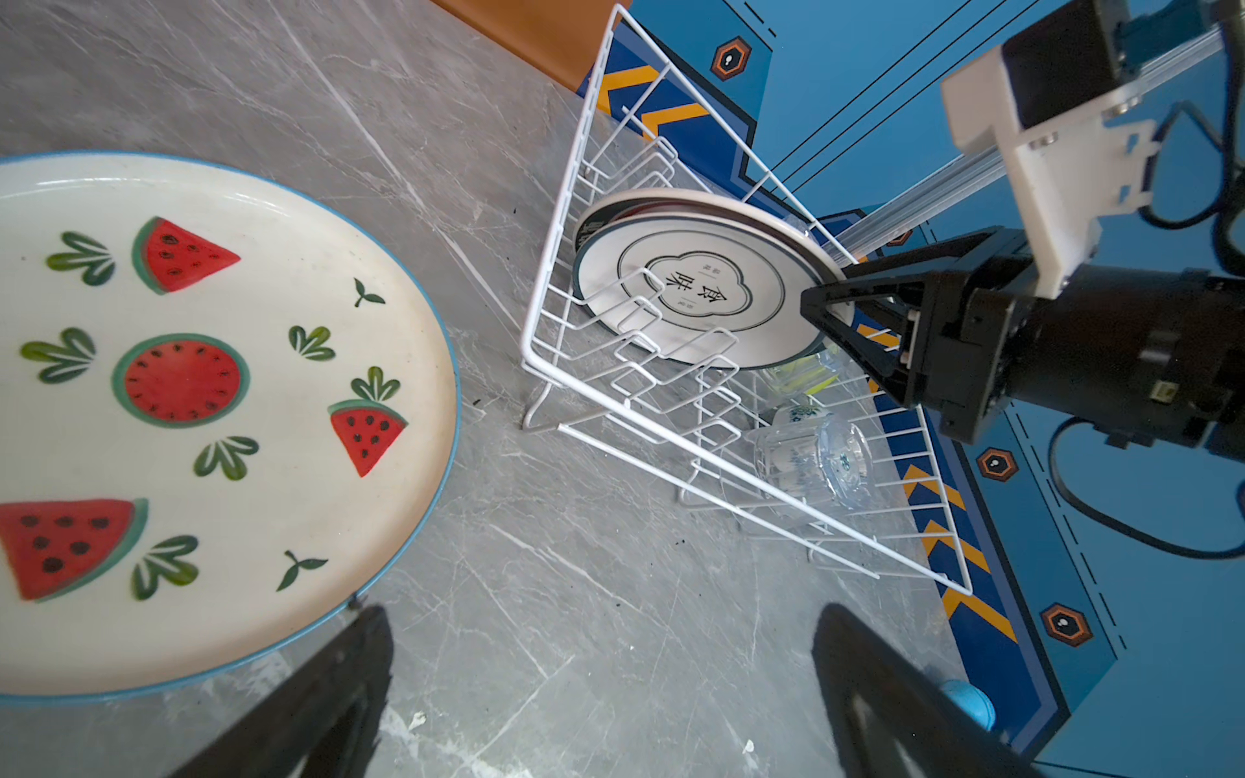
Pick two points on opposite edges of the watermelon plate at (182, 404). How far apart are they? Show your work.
Physical span ≈ 3.9 cm
Edge pixels: (181, 334), (181, 428)
Apparent span = 428 − 334 = 94 px
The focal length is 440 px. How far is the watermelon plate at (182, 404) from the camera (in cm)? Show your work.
Distance = focal length × physical span ÷ apparent span = 440 × 3.9 ÷ 94 = 18.3 cm
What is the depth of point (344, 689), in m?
0.075
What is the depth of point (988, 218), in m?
0.683
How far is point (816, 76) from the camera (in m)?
0.546
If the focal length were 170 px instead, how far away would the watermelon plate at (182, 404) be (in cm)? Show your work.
Distance = focal length × physical span ÷ apparent span = 170 × 3.9 ÷ 94 = 7.1 cm
